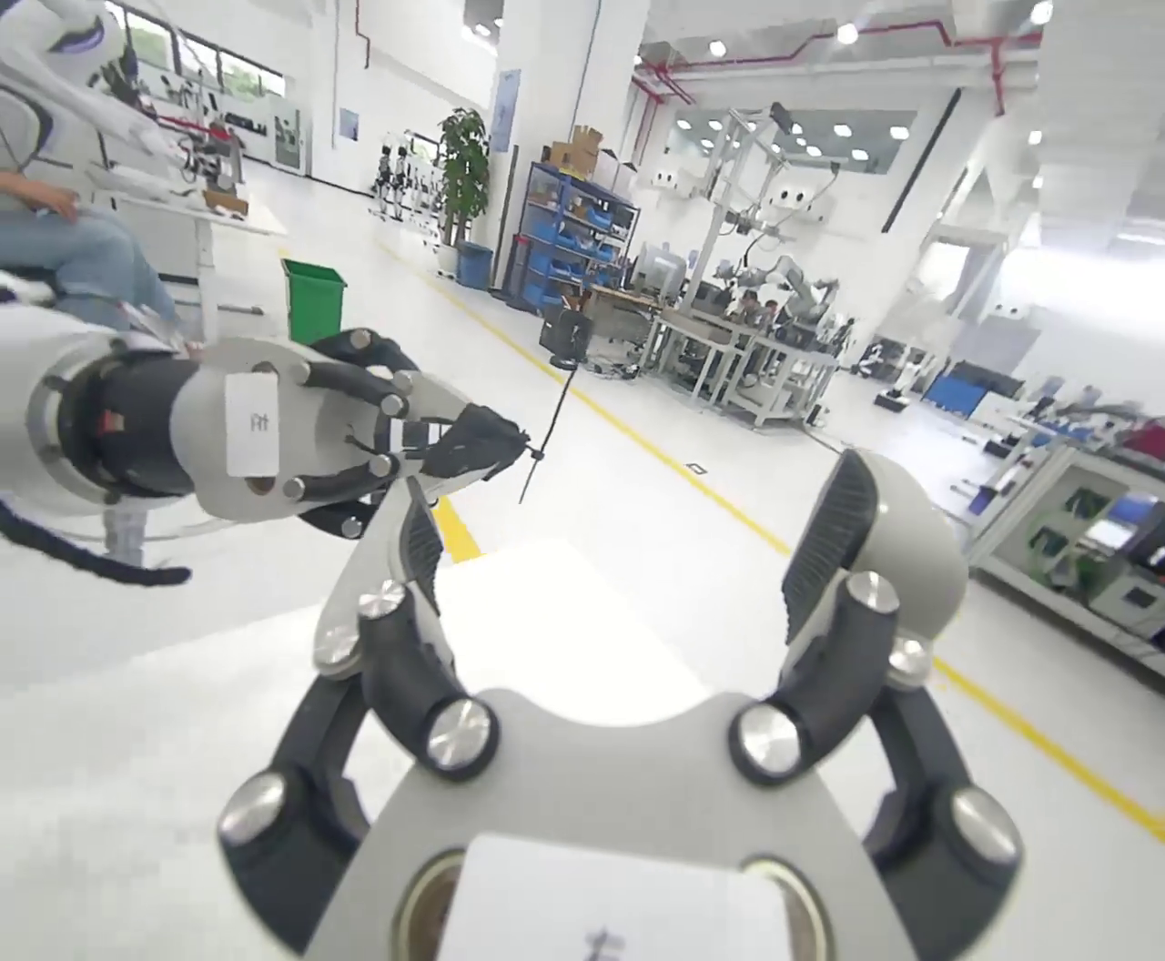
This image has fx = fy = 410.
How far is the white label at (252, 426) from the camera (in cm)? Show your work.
True size ~ 3.9 cm
Opposite edges: (251, 373), (253, 476)
Size in the image = sqrt((253 - 251)**2 + (476 - 373)**2) = 103 px
Distance = focal length * true size / size in the image = 410 * 3.9 / 103 = 15.5 cm
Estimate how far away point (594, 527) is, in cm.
182.0
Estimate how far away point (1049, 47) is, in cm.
350.2
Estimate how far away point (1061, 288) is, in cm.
481.5
